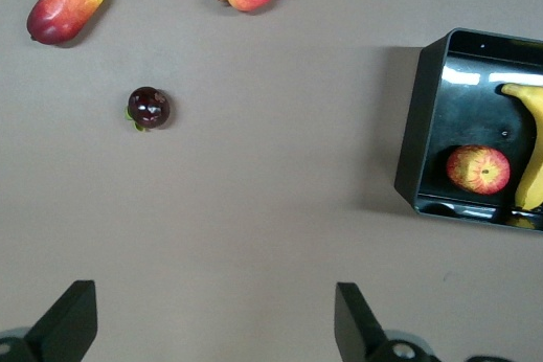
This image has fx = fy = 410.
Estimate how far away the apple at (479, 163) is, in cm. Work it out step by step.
True size ~ 6.8 cm
Endpoints: (472, 192), (484, 145)
Size in the image = sqrt((484 - 472)**2 + (192 - 145)**2) = 49 px
Depth = focal length * true size / size in the image = 410 * 6.8 / 49 = 56.9 cm
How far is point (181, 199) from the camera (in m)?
0.64
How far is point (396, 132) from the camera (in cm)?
62.1
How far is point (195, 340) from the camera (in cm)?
66.8
